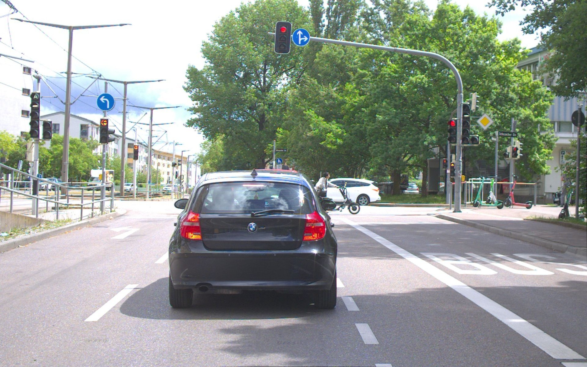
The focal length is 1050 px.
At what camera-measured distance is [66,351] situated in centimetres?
836

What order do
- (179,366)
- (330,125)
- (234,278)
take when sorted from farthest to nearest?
(330,125), (234,278), (179,366)

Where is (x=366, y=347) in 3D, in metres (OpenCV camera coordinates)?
(0.63, 1.39, 8.75)

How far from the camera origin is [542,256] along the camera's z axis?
1831cm

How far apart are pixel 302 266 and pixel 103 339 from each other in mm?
2097

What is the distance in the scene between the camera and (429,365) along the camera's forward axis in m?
7.97

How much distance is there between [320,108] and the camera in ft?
257

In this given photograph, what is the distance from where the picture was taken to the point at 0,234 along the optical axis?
1907 cm

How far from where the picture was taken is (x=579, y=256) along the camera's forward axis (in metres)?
18.5

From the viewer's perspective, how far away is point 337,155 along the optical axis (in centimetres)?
7678

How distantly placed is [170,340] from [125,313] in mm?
1711

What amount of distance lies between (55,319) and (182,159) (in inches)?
2452

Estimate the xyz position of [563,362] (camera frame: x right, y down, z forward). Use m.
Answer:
(2.14, 1.43, 8.24)

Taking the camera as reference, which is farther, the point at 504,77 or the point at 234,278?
the point at 504,77

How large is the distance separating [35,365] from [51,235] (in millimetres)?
13160

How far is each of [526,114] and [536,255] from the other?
44112 millimetres

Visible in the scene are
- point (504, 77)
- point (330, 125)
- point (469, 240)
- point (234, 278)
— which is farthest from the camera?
point (330, 125)

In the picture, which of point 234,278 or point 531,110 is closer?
point 234,278

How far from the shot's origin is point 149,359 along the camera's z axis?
8086 mm

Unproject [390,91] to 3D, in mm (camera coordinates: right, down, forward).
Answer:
(6077, -5339, 64136)

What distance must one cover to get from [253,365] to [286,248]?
86.5 inches

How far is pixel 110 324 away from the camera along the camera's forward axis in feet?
32.2

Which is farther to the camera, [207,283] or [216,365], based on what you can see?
[207,283]
